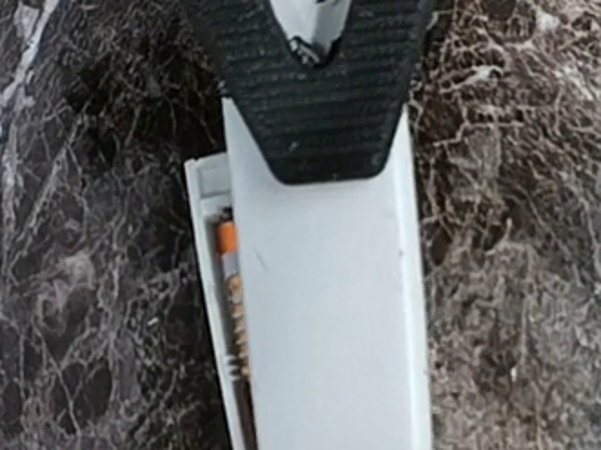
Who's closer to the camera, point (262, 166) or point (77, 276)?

Point (262, 166)

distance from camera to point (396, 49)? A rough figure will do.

3 inches

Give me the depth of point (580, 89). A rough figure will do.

5 inches

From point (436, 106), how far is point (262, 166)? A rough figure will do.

2 inches

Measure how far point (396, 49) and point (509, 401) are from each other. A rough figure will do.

3 inches

